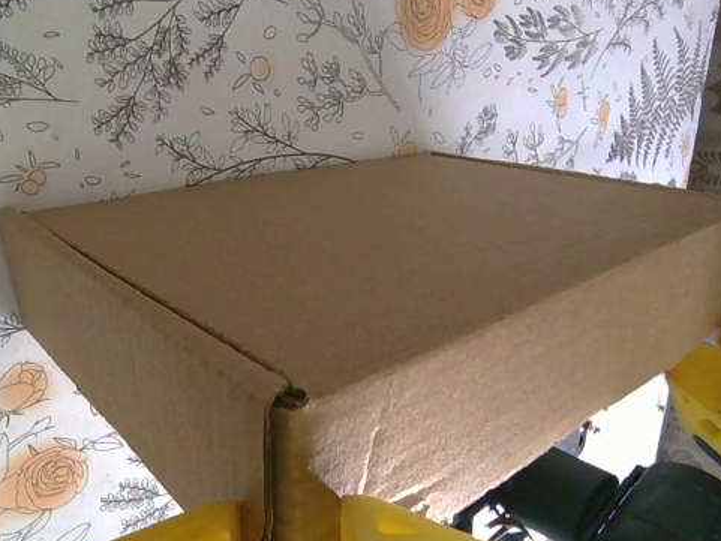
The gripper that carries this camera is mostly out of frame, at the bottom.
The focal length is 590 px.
the box near (394, 283) offset from fingertips along pointing direction: 2 in
the box near (394, 283) in-plane gripper correction: right: 1 in, then up: 1 in
